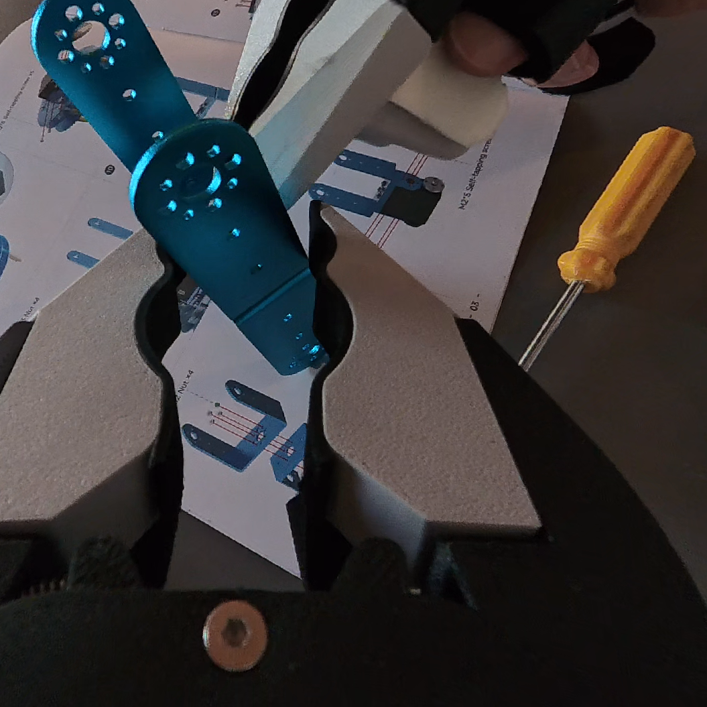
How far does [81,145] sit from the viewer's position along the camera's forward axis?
9.10 inches

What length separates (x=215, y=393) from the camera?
19.8cm

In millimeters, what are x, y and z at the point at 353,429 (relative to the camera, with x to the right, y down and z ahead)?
(-1, 10, 78)

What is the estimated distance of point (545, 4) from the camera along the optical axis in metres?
0.116

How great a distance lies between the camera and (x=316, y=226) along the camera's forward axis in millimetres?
122

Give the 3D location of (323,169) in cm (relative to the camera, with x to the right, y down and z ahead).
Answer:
(-0.8, -4.4, 12.4)

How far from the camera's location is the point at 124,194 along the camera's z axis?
8.80 inches

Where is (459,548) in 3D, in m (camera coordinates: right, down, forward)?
(0.011, 0.021, 0.069)

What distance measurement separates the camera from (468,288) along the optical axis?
204 mm

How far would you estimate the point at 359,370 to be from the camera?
3.42 inches

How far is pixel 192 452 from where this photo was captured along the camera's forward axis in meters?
0.192

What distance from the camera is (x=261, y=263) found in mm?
115
